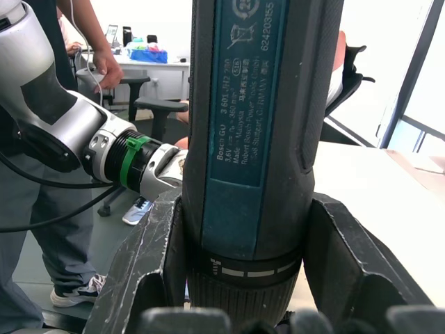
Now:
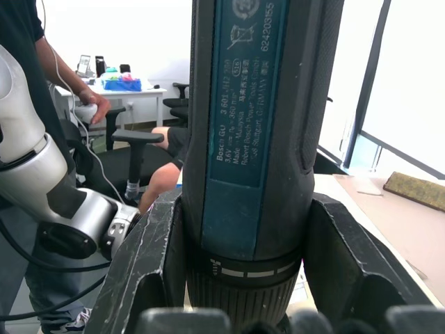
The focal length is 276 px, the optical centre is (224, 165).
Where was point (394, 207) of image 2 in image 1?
out of view
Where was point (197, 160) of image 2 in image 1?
on the gripper
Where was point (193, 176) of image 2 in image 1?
on the gripper
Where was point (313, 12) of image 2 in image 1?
on the gripper
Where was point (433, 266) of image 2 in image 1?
out of view
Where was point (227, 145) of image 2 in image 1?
moved
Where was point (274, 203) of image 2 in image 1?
on the gripper
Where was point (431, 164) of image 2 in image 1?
out of view
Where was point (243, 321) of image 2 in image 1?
on the gripper
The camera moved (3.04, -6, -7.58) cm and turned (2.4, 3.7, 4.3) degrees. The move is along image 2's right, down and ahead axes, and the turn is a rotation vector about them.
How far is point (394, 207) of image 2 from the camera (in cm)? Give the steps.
Same point in image 1: out of view, so can't triangulate
Estimated depth ≈ 58.8 cm
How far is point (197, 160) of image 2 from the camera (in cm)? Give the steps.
Same point in image 1: it moves with the camera, so can't triangulate
Estimated depth ≈ 6.9 cm
